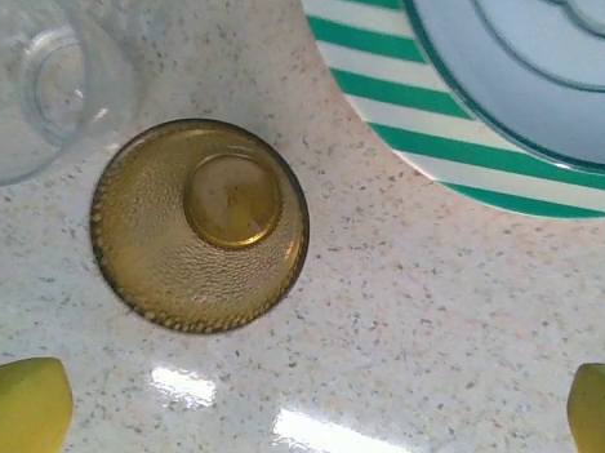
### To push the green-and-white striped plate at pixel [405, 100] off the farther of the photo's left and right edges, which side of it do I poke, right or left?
right

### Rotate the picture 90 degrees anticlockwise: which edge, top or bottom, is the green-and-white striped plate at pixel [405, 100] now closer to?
top

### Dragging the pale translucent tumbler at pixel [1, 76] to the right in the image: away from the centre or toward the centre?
toward the centre

